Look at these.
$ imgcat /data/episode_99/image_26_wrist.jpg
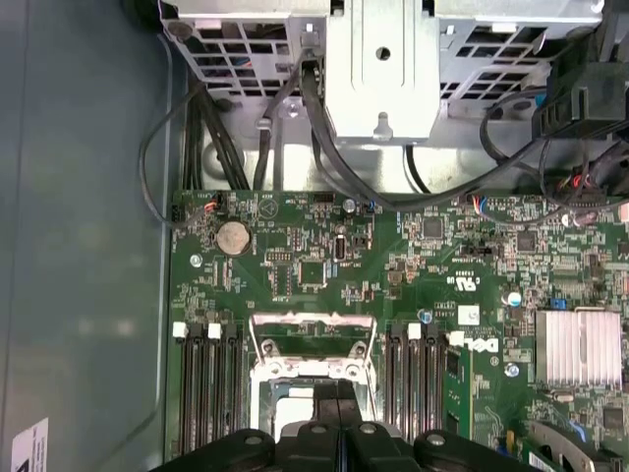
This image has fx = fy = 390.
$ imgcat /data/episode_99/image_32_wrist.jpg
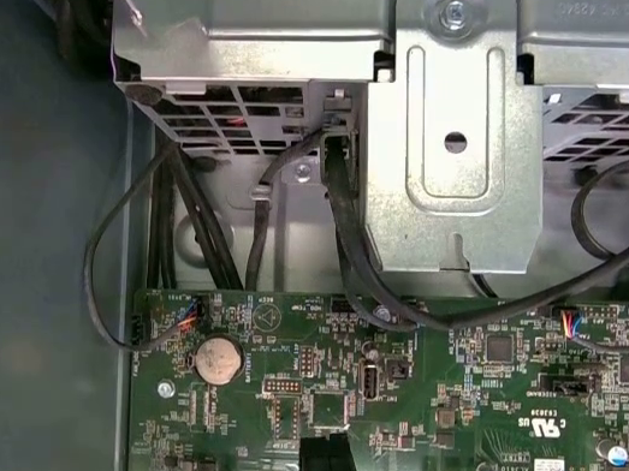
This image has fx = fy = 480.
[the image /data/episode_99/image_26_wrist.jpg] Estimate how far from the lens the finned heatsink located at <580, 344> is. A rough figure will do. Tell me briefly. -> About 225 millimetres from the camera.
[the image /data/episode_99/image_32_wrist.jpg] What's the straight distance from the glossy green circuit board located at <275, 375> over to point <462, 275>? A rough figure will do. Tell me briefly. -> About 97 millimetres, straight-line.
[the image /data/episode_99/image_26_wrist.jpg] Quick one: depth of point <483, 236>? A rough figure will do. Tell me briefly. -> Looks like 241 millimetres.
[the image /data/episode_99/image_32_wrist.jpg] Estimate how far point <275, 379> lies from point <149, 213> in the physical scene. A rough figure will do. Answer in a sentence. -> I'd say 99 millimetres.
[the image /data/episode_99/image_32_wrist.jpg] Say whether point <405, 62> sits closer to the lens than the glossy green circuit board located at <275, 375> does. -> yes
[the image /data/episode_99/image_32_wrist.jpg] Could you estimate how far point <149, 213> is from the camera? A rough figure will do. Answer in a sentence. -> I'd estimate 229 millimetres.
